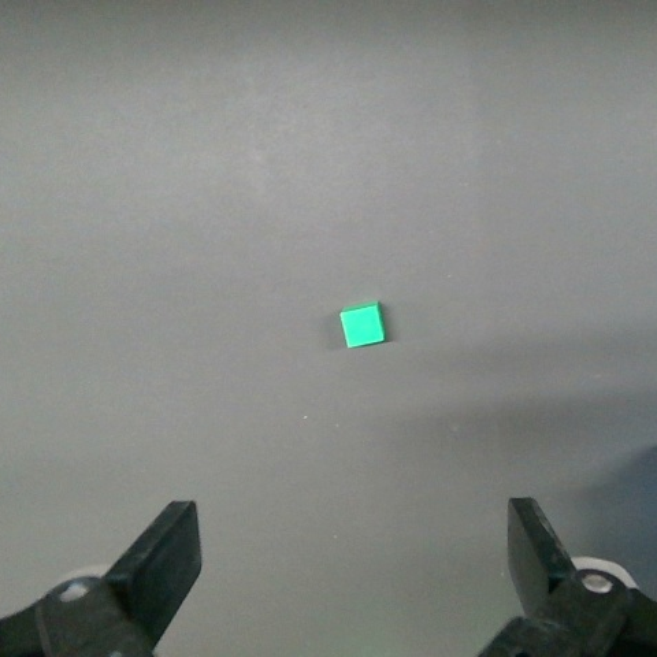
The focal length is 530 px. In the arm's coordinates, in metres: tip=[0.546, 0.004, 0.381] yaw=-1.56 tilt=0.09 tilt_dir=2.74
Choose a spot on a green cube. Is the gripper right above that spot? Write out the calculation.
Green cube: pixel (364, 325)
Going straight down, the gripper lands at: (392, 330)
Gap right in the image ≈ -0.026 m
Gap up in the image ≈ 0.009 m
Image right, in the arm's axes = (cos(yaw), sin(yaw)) = (cos(-1.56), sin(-1.56)) = (0.011, -1.000)
Image up, in the arm's axes = (-sin(yaw), cos(yaw)) = (1.000, 0.011)
Move = gap right × image right + gap up × image up = -0.026 × (0.011, -1.000) + 0.009 × (1.000, 0.011) = (0.009, 0.026) m
New position = tip + move = (0.546, 0.004) + (0.009, 0.026) = (0.555, 0.030) m
Distance to move = √(0.009² + 0.026²) = 0.028 m
Lined up (within 0.02 m)? 0.028 ≥ 0.02, so no
